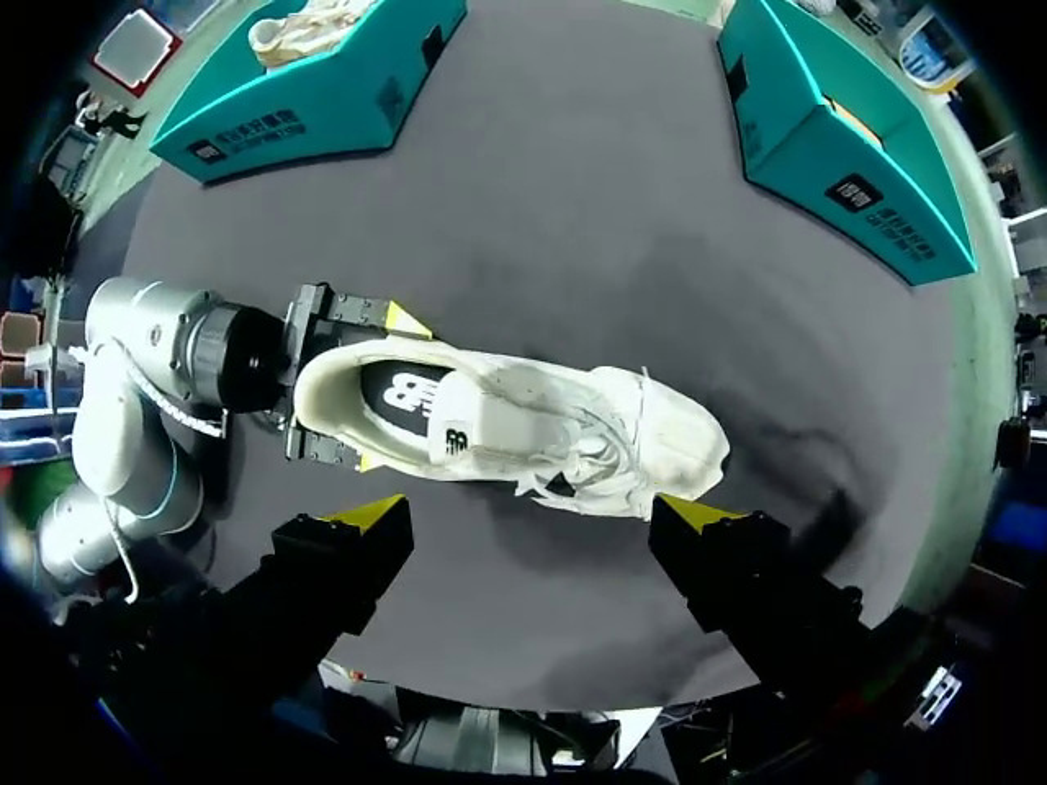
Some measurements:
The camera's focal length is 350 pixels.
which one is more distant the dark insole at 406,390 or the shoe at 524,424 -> The dark insole is further.
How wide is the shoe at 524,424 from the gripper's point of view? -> 2.7 in wide.
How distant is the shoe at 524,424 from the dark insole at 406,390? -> It's about 3.8 in.
